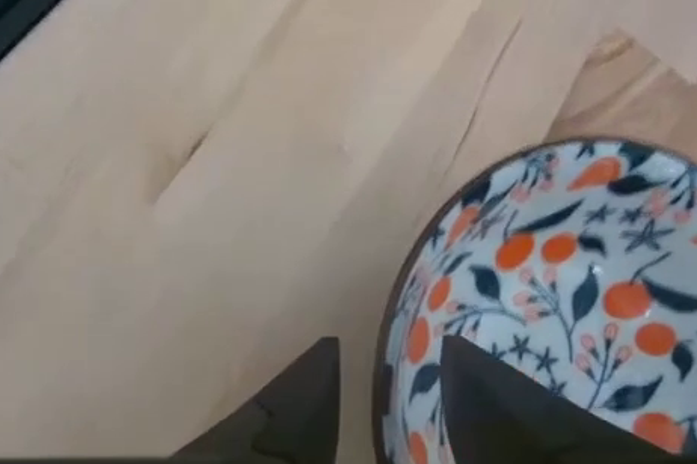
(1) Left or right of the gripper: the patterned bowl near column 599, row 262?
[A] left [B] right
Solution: B
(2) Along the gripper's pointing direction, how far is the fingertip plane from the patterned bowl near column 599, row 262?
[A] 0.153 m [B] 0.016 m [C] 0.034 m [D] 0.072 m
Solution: C
